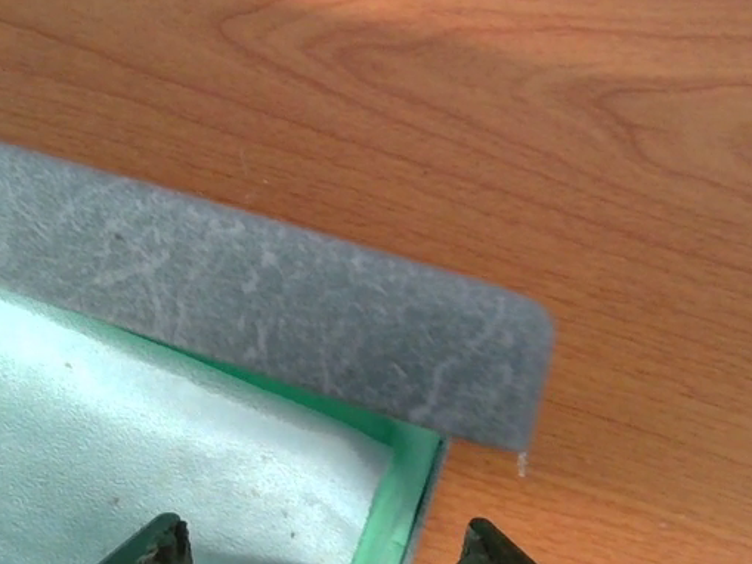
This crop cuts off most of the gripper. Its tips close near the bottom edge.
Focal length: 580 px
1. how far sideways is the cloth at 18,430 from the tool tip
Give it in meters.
0.077 m left to line up with the cloth at 18,430.
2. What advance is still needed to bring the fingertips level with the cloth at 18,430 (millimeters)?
About 47 mm along the axis.
